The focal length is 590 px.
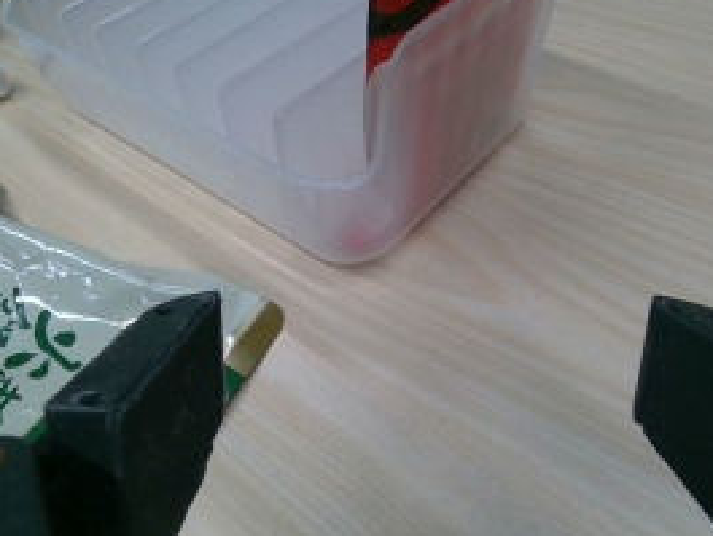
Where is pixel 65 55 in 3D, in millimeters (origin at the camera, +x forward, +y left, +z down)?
(247, 120, -88)

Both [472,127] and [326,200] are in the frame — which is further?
[472,127]

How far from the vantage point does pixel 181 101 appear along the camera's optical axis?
0.699ft

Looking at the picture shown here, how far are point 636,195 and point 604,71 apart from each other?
0.292 ft

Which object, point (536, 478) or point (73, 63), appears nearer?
point (536, 478)

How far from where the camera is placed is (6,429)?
0.608 ft

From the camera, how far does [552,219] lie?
230mm

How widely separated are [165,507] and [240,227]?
0.175 m

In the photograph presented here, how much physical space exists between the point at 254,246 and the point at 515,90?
0.122 meters

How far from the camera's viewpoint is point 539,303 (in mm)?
206

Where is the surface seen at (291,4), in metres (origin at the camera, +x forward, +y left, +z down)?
(0.232, 0.025, -0.103)

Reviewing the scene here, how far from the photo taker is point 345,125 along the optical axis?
190 mm

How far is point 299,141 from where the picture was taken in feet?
0.621

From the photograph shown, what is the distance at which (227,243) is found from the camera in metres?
0.238

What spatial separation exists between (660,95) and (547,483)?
201 mm

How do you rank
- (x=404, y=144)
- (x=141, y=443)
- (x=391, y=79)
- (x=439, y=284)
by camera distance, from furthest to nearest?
(x=439, y=284)
(x=404, y=144)
(x=391, y=79)
(x=141, y=443)

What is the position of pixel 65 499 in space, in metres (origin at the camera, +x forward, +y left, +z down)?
(0.067, 0.033, 0.026)

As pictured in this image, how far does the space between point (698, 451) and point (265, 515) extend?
4.84 inches

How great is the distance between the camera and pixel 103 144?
288 millimetres

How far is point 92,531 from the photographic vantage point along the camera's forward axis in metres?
0.068

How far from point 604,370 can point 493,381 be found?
0.036m

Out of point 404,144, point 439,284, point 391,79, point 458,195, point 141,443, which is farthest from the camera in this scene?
point 458,195

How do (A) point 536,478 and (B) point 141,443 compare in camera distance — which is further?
(A) point 536,478
